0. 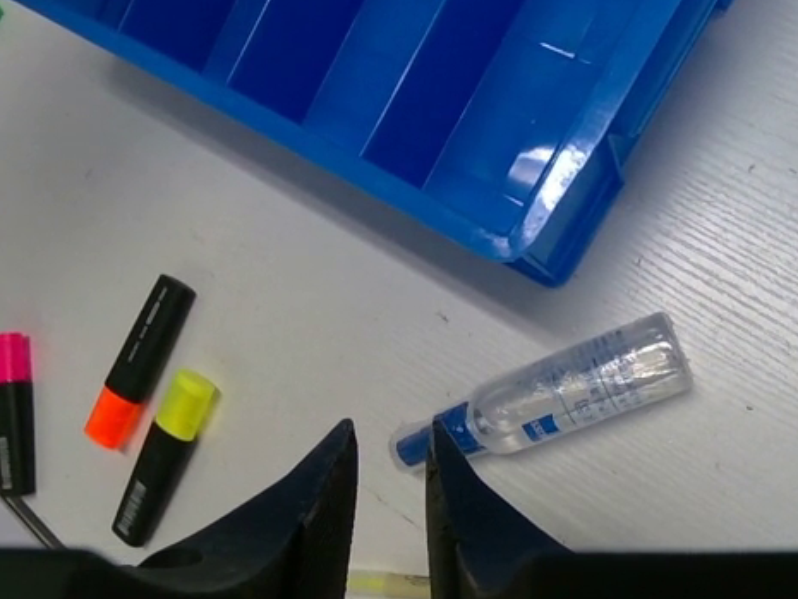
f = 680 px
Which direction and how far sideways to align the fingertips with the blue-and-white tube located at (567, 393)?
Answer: 6.5 cm right
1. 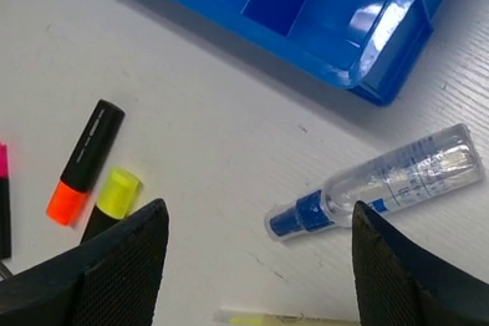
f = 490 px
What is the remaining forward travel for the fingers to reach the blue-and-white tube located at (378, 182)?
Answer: 7.9 cm
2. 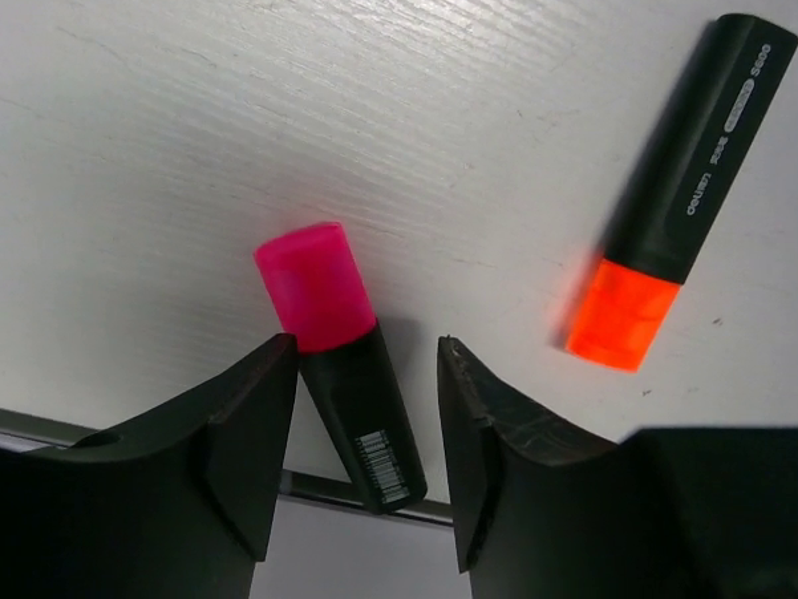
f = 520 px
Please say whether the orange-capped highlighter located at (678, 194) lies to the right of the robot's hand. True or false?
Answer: True
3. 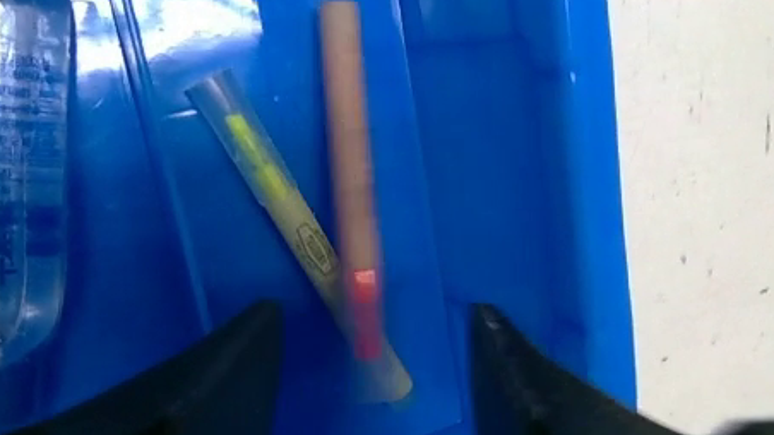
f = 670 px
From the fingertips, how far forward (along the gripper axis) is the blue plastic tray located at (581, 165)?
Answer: 2.5 cm
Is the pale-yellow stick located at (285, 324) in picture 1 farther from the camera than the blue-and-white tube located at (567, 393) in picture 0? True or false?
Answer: True
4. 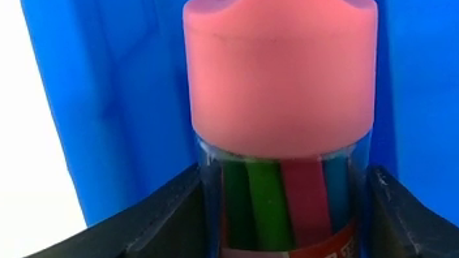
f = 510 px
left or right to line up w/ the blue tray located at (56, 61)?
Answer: Left
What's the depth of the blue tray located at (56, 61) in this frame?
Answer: 12.6 cm
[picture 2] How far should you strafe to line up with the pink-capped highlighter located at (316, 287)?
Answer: 1.3 cm left
